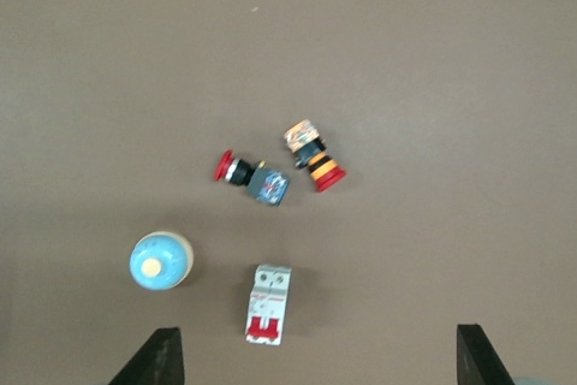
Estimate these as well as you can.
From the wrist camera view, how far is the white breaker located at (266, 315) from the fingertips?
325 millimetres
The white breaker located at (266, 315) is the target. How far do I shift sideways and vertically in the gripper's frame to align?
left 71 millimetres; down 127 millimetres
